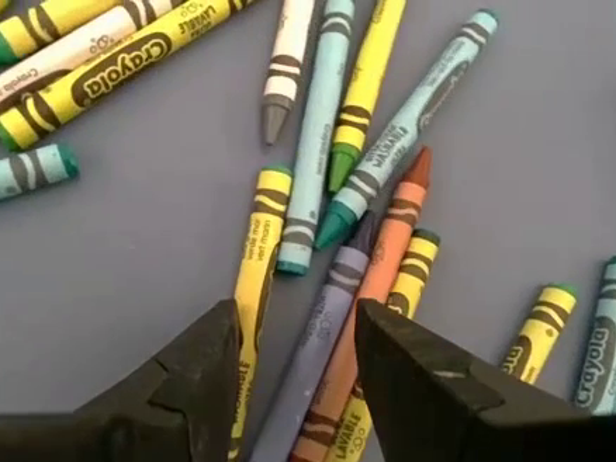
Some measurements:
**Tell me the sideways offset of the lilac crayon at [312, 348] relative to the end effector.**
For the lilac crayon at [312, 348]: 0.2 in right.

**How far ahead along the tool axis is the lilac crayon at [312, 348] from the TCP?**
0.2 in forward.

